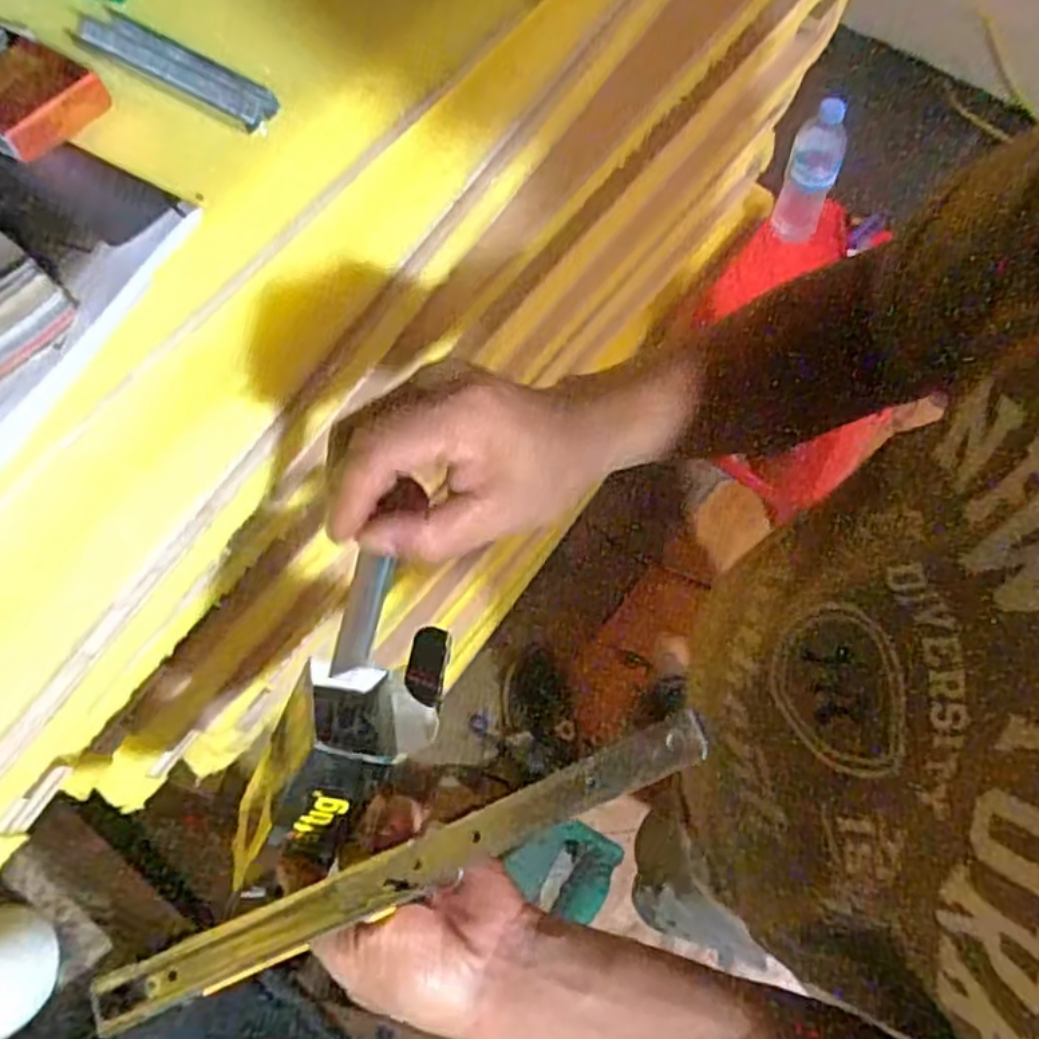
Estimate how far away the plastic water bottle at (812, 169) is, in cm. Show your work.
Opposite edges: (836, 97), (787, 242)
Real span ≈ 20.5 cm
Span in pixels = √((836 − 787)² + (242 − 97)²) = 153 px
Focal length ≈ 810 px
Depth = focal length × real span ÷ span in pixels = 810 × 20.5 ÷ 153 = 108.5 cm
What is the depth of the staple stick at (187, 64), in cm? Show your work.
Opposite edges: (76, 19), (273, 118)
Real span ≈ 10.6 cm
Span in pixels = √((273 − 76)² + (118 − 19)²) = 220 px
Depth = focal length × real span ÷ span in pixels = 810 × 10.6 ÷ 220 = 39.0 cm
